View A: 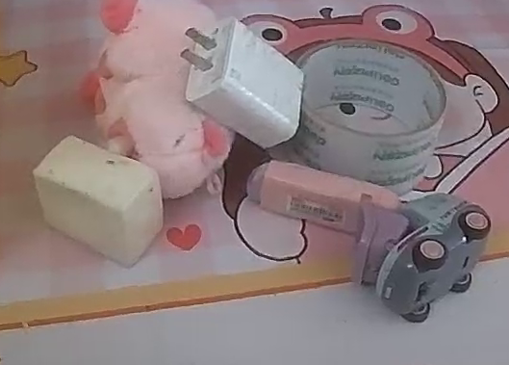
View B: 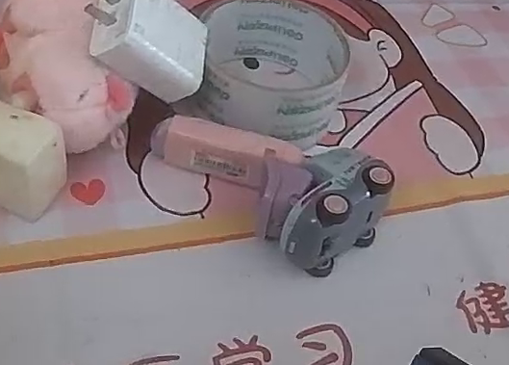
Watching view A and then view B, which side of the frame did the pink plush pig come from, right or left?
right

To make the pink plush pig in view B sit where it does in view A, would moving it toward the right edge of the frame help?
yes

